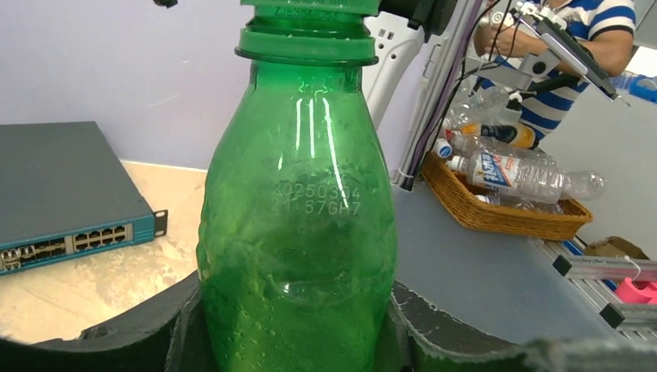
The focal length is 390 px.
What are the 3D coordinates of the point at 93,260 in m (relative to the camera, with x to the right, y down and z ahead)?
(-0.284, 0.090, 0.454)

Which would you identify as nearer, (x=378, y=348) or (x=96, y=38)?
(x=378, y=348)

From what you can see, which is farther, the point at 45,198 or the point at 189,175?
the point at 189,175

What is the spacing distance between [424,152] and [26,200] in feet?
2.179

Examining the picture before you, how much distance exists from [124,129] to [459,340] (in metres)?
0.740

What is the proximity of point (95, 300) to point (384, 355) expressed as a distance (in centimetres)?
42.6

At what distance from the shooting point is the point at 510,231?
745 millimetres

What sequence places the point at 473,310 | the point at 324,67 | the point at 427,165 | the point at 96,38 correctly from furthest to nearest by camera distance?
the point at 427,165 > the point at 96,38 > the point at 473,310 > the point at 324,67

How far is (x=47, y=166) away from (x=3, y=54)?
0.228 m

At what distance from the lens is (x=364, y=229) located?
85 mm

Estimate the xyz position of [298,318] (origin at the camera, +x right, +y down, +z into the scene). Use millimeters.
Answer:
(-7, 30, 86)

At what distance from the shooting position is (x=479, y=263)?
2.131ft

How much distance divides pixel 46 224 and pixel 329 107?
474mm

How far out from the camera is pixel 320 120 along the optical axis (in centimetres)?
8.1

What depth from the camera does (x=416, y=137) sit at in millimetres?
781

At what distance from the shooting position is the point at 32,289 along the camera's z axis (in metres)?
0.399

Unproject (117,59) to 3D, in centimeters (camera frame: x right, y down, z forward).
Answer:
(-34.6, -20.7, 62.4)

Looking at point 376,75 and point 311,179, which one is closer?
point 311,179

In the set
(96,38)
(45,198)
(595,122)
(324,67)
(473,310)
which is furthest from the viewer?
(595,122)

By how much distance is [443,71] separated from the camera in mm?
717

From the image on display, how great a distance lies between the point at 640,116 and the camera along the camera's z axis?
7.580 ft

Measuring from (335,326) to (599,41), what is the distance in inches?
58.70

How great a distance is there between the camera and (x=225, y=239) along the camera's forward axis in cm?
8.5
